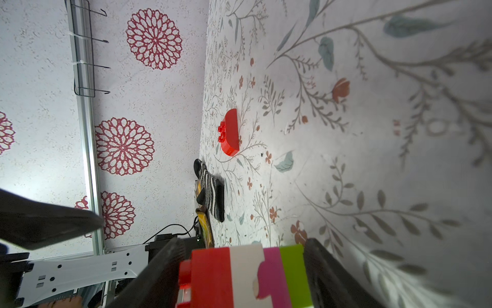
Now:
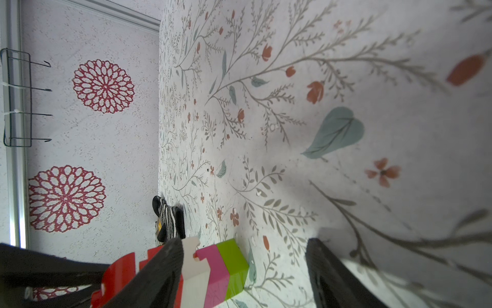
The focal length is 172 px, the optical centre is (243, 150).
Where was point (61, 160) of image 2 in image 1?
[119, 112]
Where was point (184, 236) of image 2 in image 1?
[223, 212]
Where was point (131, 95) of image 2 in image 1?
[179, 51]
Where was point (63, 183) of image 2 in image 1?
[120, 134]
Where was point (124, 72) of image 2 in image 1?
[172, 24]
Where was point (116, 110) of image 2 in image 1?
[164, 66]
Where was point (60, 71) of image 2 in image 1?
[115, 21]
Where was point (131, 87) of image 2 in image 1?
[179, 42]
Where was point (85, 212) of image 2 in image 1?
[138, 162]
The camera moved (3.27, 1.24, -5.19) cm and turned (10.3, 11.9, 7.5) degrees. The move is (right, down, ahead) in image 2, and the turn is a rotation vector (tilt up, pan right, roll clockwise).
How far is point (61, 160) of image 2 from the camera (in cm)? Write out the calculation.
Same point in image 1: (119, 112)
Lens distortion: small
With the camera's turn undone = (119, 112) rotated by (-10.3, -11.9, -7.5) degrees = (54, 161)
Disparity in x = 54 - 61 = -7 px, too small to triangulate
Depth ≈ 57.4 cm
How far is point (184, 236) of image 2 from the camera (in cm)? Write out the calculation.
Same point in image 1: (223, 212)
Lens distortion: small, but non-square pixels can throw off triangulation
Depth ≈ 33.6 cm
